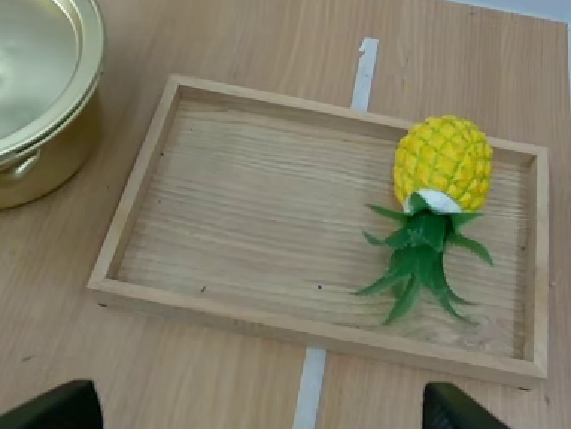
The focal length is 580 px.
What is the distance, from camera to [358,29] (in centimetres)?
45.9

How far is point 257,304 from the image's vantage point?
1.115ft

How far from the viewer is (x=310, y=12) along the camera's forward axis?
0.467 meters

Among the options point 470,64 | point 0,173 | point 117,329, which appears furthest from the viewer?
point 470,64

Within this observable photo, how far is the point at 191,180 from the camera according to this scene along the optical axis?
380mm

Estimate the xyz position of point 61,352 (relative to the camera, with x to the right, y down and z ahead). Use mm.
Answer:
(-127, 79, 334)

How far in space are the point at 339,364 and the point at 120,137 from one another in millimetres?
214

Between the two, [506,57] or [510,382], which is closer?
[510,382]

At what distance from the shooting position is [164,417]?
316 millimetres

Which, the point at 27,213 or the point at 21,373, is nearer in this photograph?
the point at 21,373

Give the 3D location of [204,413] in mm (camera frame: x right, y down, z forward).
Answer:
(-44, 110, 317)

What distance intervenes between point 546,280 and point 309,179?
161 millimetres

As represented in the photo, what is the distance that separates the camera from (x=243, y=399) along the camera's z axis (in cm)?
32.1

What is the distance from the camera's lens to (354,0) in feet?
1.555

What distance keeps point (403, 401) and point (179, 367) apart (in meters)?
0.129

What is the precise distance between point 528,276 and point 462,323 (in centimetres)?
5.3

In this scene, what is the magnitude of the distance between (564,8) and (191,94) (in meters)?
0.306

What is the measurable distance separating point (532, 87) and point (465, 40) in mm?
65

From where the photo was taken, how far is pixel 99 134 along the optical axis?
406mm

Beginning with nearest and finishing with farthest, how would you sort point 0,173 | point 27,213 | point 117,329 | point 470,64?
point 0,173, point 117,329, point 27,213, point 470,64

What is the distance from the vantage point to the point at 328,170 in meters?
0.385

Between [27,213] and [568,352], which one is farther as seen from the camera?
[27,213]

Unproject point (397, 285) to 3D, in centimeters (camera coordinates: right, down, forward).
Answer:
(6.6, 4.2, 33.7)
